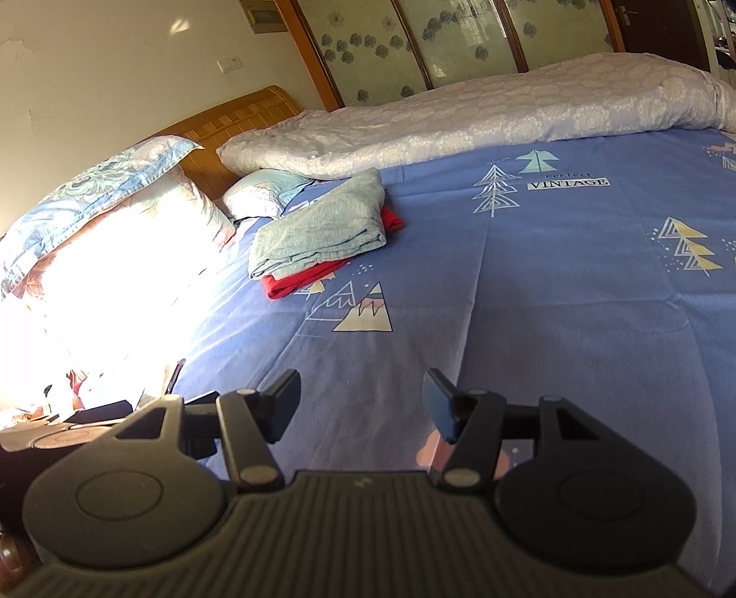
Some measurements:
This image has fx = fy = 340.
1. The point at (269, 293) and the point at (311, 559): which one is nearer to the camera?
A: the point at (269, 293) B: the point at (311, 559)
B
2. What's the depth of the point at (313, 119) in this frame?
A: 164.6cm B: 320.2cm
A
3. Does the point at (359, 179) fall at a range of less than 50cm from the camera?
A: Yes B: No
B
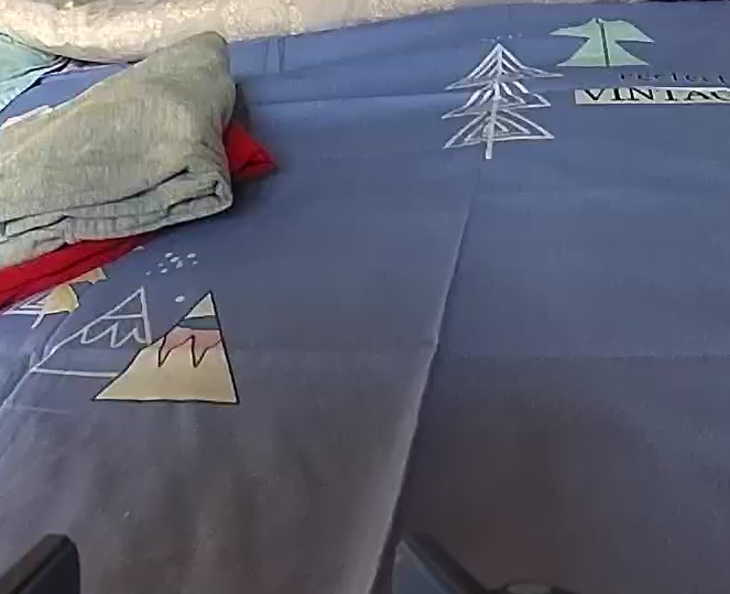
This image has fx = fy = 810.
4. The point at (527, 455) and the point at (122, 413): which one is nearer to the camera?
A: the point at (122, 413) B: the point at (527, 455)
B
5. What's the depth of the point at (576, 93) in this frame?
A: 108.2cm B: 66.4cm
B
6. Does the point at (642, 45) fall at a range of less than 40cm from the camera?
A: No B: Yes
A
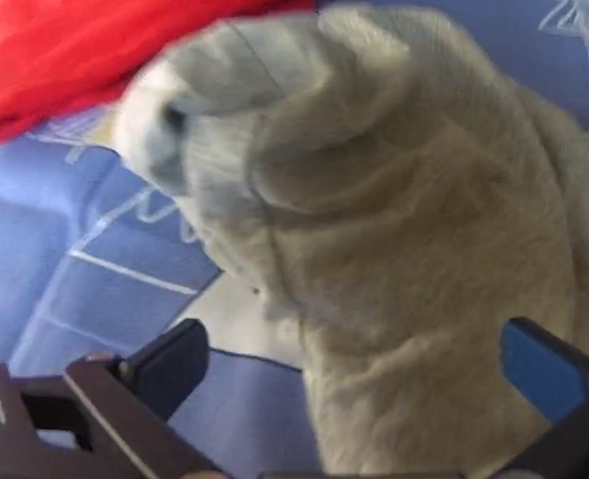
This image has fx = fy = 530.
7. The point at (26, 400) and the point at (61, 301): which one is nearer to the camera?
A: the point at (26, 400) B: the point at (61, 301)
A
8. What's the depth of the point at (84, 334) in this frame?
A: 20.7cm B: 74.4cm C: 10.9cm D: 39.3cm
A
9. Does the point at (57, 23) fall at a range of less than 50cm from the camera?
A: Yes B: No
A
